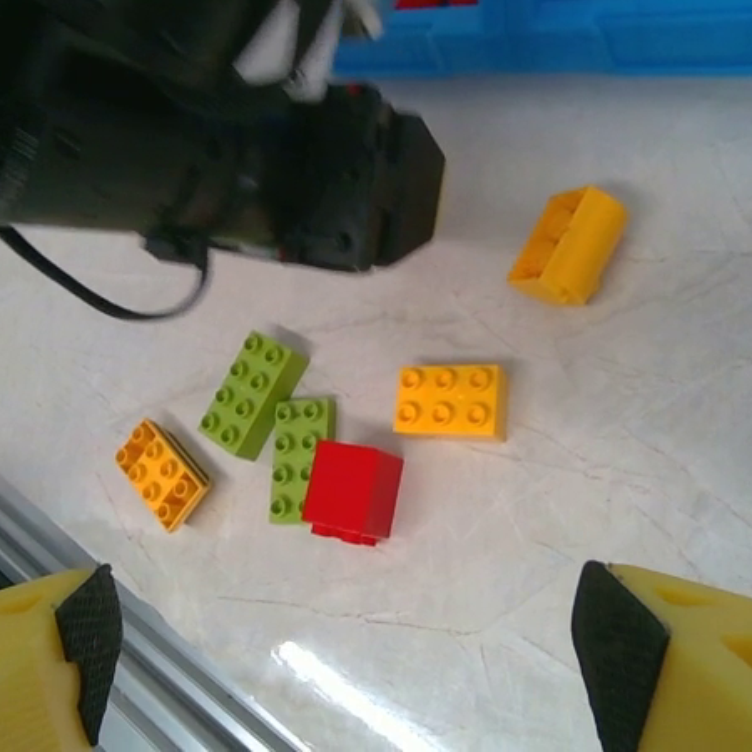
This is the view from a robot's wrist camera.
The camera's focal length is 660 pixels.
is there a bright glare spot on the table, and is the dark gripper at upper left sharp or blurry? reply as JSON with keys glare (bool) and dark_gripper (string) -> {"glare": true, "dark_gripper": "blurry"}
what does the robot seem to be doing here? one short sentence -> It looks like it's picking up or sorting toy bricks scattered on a table.
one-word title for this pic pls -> Bricks
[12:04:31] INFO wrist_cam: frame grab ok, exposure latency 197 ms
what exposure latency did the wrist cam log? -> 197 ms
How far does the camera sit from the green brick at (254, 391)? Tell me briefly. -> Estimated at 34.8 centimeters.
